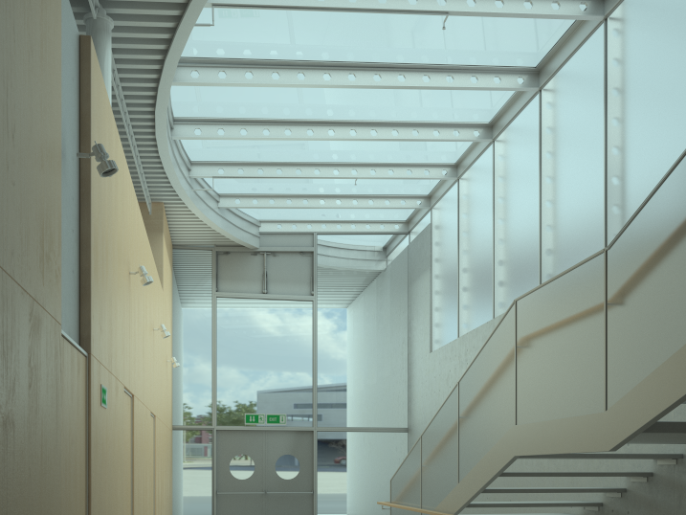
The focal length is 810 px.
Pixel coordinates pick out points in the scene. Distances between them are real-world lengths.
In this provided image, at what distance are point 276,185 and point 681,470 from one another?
9.50 metres

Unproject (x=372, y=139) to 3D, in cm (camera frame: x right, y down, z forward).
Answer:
(42, -157, 1214)

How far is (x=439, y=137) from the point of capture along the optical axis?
485 inches

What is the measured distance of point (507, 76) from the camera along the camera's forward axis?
10.8 metres

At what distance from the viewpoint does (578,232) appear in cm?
926

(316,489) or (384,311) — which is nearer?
(316,489)

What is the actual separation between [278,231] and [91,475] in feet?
39.0

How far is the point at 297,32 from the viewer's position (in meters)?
9.58

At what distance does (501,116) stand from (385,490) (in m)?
7.69

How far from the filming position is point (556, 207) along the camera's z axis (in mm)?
9939

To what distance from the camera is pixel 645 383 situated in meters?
4.44

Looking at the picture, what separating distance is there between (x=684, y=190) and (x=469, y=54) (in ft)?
20.6

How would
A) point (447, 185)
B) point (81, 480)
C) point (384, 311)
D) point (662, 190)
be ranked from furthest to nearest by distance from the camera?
point (384, 311), point (447, 185), point (81, 480), point (662, 190)

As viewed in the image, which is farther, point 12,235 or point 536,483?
point 536,483

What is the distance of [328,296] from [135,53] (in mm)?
8598

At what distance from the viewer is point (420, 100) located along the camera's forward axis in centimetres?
1155

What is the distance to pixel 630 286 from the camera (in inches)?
188

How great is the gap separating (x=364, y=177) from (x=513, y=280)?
11.9ft

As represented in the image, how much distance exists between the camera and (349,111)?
11.8m

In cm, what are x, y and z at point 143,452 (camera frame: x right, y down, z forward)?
(-226, 215, 899)

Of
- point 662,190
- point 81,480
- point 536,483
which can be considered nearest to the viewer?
point 662,190

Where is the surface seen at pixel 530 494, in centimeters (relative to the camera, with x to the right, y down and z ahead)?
(235, 289, 974)

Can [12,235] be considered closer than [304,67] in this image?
Yes
